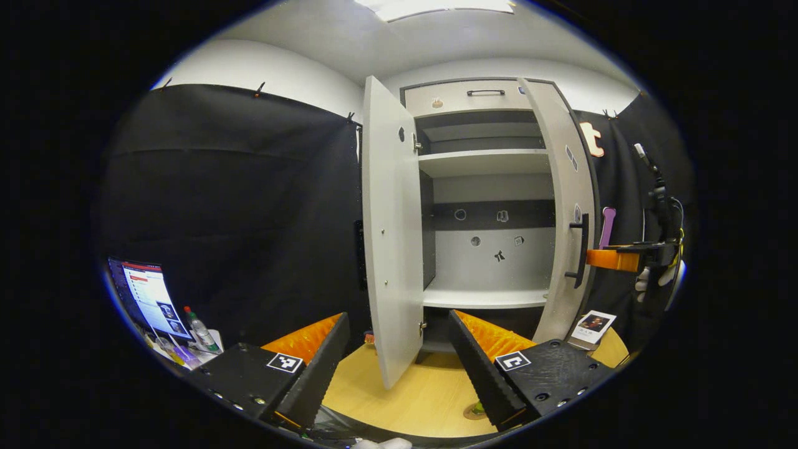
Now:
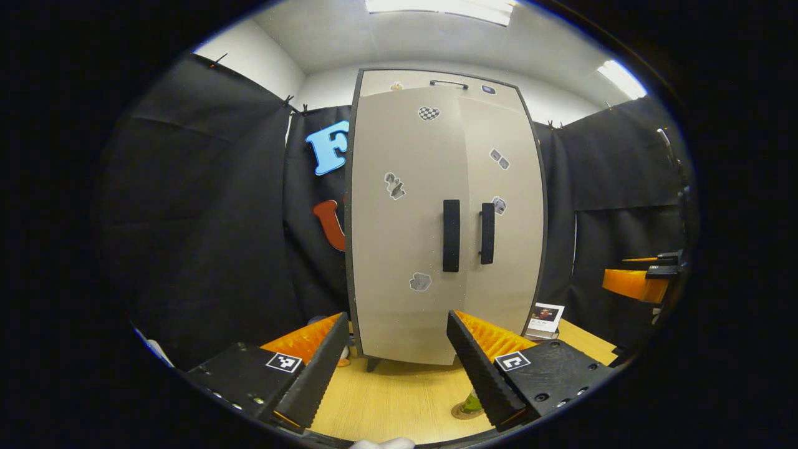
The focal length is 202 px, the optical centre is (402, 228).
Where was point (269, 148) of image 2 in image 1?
[342, 163]
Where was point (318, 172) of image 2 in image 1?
hidden
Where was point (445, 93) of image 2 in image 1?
[483, 103]
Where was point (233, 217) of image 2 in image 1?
[314, 225]
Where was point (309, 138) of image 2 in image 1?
hidden
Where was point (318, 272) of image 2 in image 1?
hidden
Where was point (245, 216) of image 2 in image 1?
[326, 224]
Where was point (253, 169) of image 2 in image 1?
[329, 183]
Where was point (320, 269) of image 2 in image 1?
hidden
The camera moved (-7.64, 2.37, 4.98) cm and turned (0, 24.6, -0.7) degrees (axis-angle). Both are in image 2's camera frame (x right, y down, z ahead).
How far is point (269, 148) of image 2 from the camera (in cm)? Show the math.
In image 1: (342, 163)
Lens distortion: too large to triangulate
Estimated depth ≈ 69.9 cm
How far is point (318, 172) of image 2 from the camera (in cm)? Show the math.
In image 1: hidden, so can't triangulate
Estimated depth ≈ 92.7 cm
